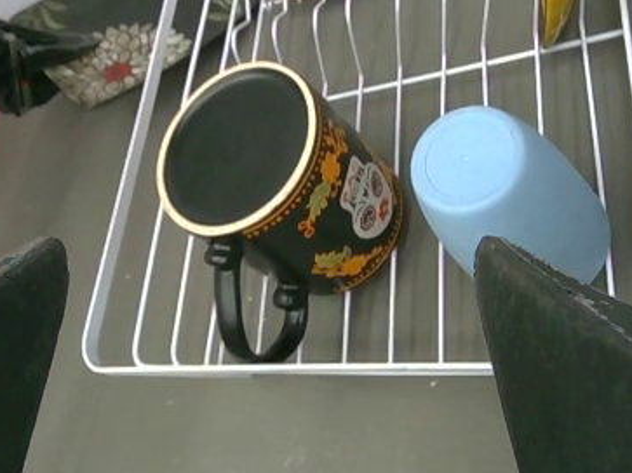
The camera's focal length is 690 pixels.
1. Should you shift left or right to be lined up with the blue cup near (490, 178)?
Right, I think.
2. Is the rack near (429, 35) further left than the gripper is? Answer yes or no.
no
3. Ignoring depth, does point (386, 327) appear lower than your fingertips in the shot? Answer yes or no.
Yes.
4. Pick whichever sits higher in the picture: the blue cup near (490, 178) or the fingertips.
In the picture, the blue cup near (490, 178) appears higher than the fingertips.
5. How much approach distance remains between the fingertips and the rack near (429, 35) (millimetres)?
Close to 305 millimetres.
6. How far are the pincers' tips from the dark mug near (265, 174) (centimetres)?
I'd put it at 19.3 centimetres.
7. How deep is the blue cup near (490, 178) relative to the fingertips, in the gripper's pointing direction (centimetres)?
About 9.4 centimetres, forward only.
